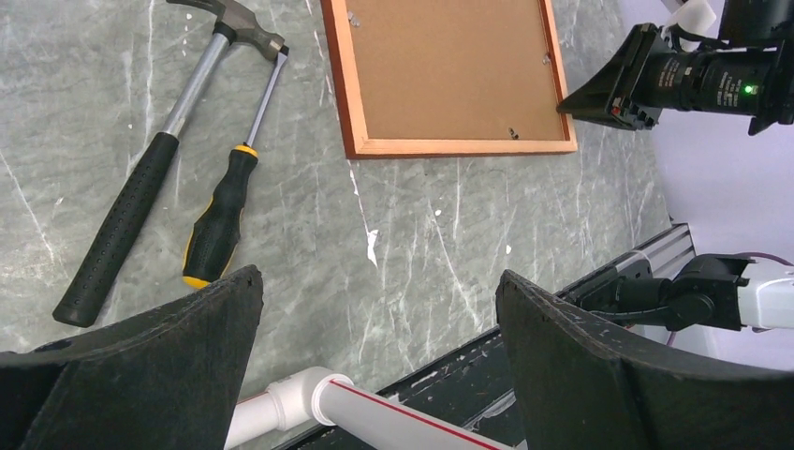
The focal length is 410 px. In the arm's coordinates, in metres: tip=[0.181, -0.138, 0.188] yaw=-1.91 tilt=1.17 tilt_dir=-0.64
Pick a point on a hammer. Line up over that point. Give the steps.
Hammer: pixel (238, 28)
Going straight down, the gripper lands at: (248, 288)
Offset right in the image: about -0.029 m
Offset up in the image: about 0.187 m
Image right, in the arm's axes = (cos(yaw), sin(yaw)) = (cos(-1.91), sin(-1.91)) = (-0.333, -0.943)
Image up, in the arm's axes = (-sin(yaw), cos(yaw)) = (0.943, -0.333)
Move = offset right * image right + offset up * image up = -0.029 * (-0.333, -0.943) + 0.187 * (0.943, -0.333) = (0.186, -0.035) m
Goal = tip + move = (0.181, -0.138) + (0.186, -0.035) = (0.367, -0.173) m
Length of the move = sqrt(0.186^2 + (-0.035)^2) = 0.189 m
Lined up to begin with (within 0.02 m)? 0.189 >= 0.02, so no
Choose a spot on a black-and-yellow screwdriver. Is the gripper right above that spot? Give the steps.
Black-and-yellow screwdriver: pixel (213, 239)
Going straight down, the gripper lands at: (248, 288)
Offset right in the image: about -0.032 m
Offset up in the image: about 0.029 m
Image right, in the arm's axes = (cos(yaw), sin(yaw)) = (cos(-1.91), sin(-1.91)) = (-0.333, -0.943)
Image up, in the arm's axes = (-sin(yaw), cos(yaw)) = (0.943, -0.333)
Move = offset right * image right + offset up * image up = -0.032 * (-0.333, -0.943) + 0.029 * (0.943, -0.333) = (0.038, 0.021) m
Goal = tip + move = (0.181, -0.138) + (0.038, 0.021) = (0.219, -0.117) m
Length of the move = sqrt(0.038^2 + 0.021^2) = 0.043 m
Lined up (within 0.02 m)? 0.043 >= 0.02, so no
